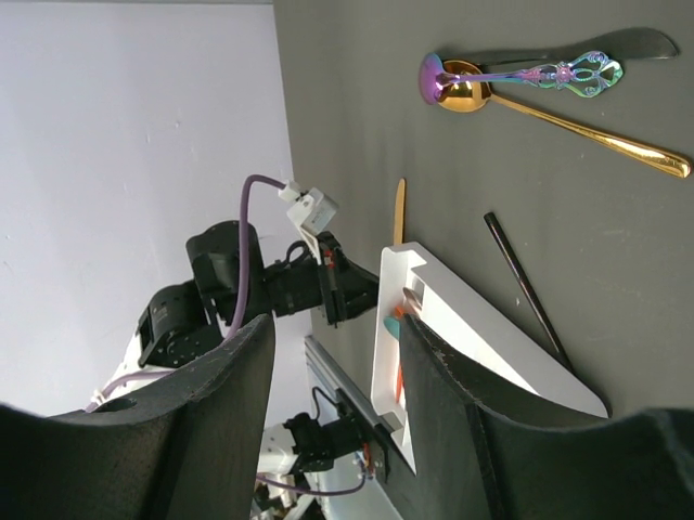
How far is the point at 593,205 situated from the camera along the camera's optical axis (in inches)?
10.68

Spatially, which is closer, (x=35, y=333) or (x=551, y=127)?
(x=551, y=127)

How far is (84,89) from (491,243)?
2.389 feet

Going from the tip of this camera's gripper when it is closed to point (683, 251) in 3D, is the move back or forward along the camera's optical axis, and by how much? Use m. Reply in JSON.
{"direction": "forward", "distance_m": 0.079}

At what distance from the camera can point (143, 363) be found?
1.404ft

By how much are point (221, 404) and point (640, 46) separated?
0.28 m

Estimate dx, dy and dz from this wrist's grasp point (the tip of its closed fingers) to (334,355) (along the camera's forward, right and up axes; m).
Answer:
(0.699, -0.021, -0.164)

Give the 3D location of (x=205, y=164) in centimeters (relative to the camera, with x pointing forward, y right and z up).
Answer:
(83.2, -27.8, 19.6)

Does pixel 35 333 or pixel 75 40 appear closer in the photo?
pixel 75 40

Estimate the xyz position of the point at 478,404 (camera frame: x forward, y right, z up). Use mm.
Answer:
(73, 23, -24)

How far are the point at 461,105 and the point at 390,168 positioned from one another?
0.15 meters

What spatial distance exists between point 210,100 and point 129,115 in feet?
0.48

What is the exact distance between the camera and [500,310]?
0.37 meters

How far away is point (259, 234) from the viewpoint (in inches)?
35.90

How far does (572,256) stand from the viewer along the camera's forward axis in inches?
11.60

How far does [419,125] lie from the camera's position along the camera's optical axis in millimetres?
427

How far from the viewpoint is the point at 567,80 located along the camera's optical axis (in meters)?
0.26

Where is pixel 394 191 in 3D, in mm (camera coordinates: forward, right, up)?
(500, 55, 85)

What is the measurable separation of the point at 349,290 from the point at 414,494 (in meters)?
0.34

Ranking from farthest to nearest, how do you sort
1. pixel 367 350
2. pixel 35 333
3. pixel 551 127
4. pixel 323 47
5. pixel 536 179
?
pixel 35 333
pixel 367 350
pixel 323 47
pixel 536 179
pixel 551 127

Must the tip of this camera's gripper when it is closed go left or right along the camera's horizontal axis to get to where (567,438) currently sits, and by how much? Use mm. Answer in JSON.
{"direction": "right", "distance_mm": 26}

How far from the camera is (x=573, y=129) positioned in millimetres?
270

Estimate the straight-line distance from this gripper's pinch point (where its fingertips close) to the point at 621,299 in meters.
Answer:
0.21

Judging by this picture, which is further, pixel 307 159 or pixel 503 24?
pixel 307 159

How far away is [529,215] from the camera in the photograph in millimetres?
321

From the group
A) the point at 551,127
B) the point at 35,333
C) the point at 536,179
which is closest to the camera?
the point at 551,127

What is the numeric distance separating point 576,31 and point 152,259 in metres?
0.80
